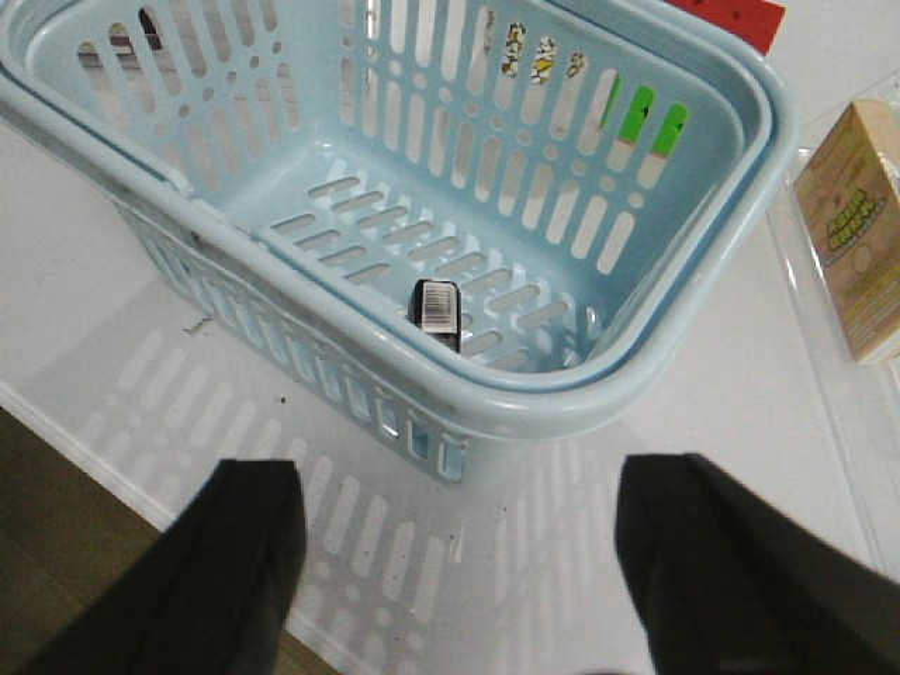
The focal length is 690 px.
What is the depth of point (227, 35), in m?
0.396
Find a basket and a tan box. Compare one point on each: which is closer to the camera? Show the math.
Basket: pixel (570, 161), depth ≈ 39.7 cm
Tan box: pixel (848, 186), depth ≈ 45.9 cm
Comparison: 39.7 < 45.9
Closer: basket
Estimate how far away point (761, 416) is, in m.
0.430
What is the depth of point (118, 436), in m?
0.393
